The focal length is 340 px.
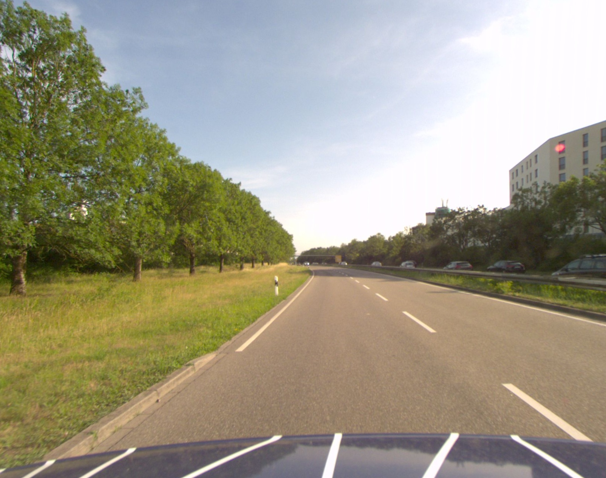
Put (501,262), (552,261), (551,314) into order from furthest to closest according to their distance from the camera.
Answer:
(501,262) > (552,261) > (551,314)

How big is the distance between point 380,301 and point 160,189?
16709mm

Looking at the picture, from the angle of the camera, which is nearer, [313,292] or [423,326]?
[423,326]

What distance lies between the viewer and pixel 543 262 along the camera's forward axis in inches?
1312

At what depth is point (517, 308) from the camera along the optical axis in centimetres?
1022

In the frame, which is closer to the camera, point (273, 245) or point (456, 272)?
point (456, 272)

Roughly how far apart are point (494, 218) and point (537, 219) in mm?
9207

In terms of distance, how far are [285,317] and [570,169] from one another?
66274 millimetres

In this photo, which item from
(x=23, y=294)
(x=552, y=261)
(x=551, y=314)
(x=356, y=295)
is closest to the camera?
(x=551, y=314)

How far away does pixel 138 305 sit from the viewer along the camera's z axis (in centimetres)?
1344

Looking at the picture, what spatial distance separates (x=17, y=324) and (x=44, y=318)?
102cm

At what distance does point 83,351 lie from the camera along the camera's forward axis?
7399 mm

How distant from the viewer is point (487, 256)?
5019cm

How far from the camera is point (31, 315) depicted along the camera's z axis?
1068cm

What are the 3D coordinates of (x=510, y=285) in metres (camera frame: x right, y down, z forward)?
(8.39, 1.88, 12.90)

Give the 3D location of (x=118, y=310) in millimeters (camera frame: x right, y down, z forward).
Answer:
(-6049, 2438, 12071)

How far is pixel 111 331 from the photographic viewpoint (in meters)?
9.31

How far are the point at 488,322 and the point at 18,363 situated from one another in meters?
9.87

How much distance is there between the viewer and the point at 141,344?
7454 mm

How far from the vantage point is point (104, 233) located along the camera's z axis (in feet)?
52.4

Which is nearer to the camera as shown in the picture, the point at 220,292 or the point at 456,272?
the point at 220,292

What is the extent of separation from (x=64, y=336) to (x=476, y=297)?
44.8ft

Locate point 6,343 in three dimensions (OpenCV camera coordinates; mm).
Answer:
(-6527, 2370, 8310)
